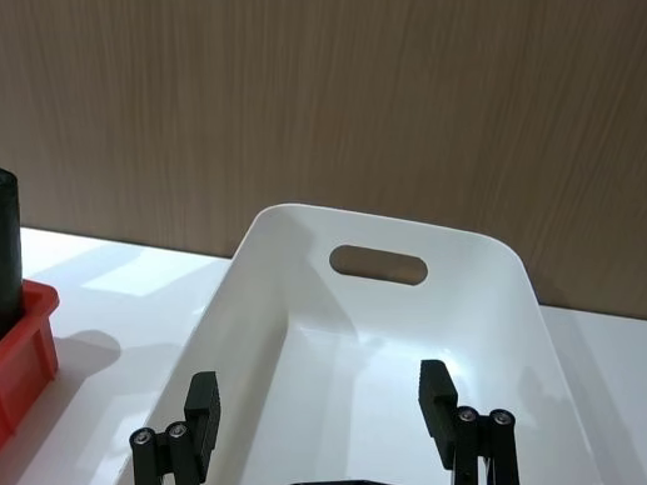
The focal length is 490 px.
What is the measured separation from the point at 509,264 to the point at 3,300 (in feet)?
1.120

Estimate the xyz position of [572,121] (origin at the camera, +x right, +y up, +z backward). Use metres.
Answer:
(0.203, 0.099, -0.403)

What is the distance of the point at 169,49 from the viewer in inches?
15.92

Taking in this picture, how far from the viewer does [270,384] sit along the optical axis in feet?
1.267

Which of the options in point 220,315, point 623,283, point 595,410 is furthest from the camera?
point 623,283

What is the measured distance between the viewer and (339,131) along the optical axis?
0.430m

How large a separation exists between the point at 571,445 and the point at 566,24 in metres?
0.294

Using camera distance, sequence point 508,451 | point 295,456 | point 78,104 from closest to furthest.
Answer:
point 508,451, point 295,456, point 78,104

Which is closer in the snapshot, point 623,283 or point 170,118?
point 170,118

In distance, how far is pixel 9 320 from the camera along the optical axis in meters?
0.311

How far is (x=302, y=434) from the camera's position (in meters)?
0.355

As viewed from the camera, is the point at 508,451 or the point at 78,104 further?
the point at 78,104

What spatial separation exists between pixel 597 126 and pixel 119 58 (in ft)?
1.328

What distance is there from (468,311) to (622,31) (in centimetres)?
23.9

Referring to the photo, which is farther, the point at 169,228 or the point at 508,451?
the point at 169,228

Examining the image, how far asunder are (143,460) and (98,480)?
220 millimetres

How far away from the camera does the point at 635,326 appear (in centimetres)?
49.8

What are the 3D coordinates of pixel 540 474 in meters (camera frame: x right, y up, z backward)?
(0.114, -0.123, -0.266)

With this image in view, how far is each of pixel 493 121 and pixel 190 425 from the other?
357mm

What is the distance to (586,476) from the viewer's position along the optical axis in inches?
8.89

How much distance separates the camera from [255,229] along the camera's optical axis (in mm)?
359

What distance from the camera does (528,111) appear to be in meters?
0.404

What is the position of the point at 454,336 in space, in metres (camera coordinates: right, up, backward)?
(0.107, -0.077, -0.410)
